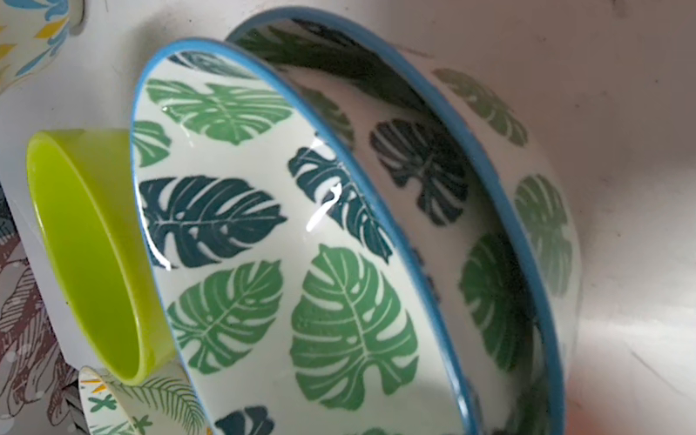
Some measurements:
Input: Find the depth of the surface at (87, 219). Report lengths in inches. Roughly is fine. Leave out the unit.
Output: 13
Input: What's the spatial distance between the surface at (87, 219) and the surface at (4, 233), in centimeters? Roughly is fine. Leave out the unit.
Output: 52
